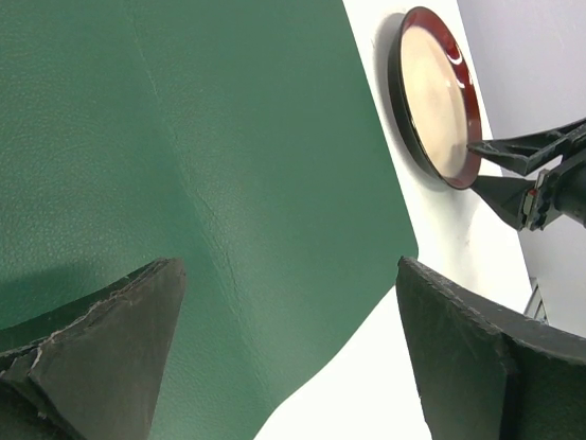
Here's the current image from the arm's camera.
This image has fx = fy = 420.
depth reading for the plate at 436,95 (centimeters) = 47
the point at 296,135 camera range (centimeters) = 30
the point at 260,234 camera distance (centimeters) = 26
